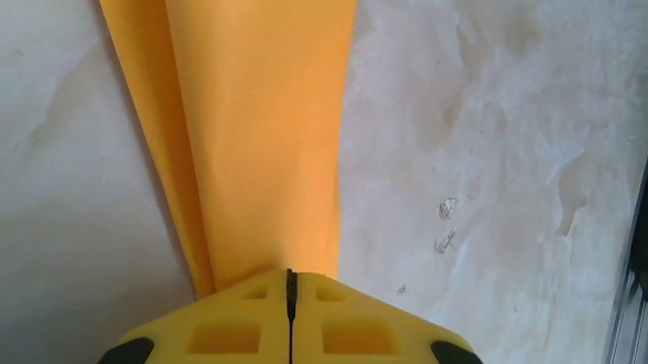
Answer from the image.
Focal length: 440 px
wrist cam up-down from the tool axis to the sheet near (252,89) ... up by 4.1 cm
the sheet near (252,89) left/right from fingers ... left by 0.8 cm
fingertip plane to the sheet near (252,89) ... 1.5 cm
